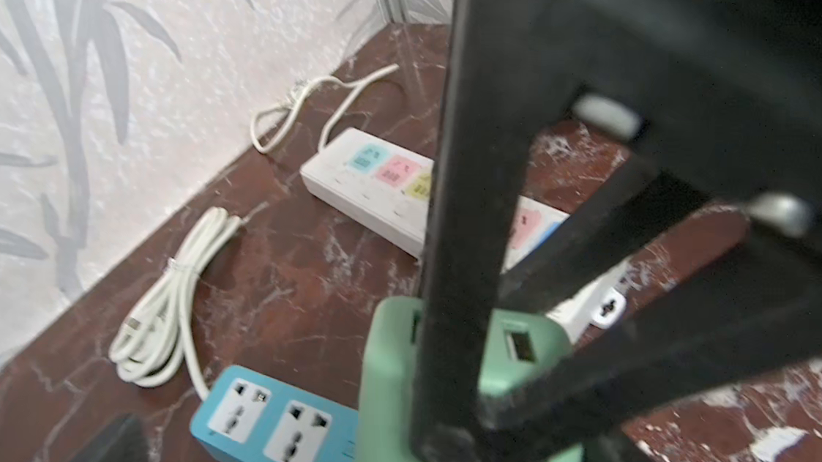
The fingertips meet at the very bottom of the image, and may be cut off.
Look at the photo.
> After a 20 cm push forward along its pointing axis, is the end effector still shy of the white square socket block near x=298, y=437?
No.
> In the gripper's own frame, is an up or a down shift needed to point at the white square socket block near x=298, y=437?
Down.
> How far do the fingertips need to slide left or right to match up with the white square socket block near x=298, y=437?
Left: 3.6 cm.
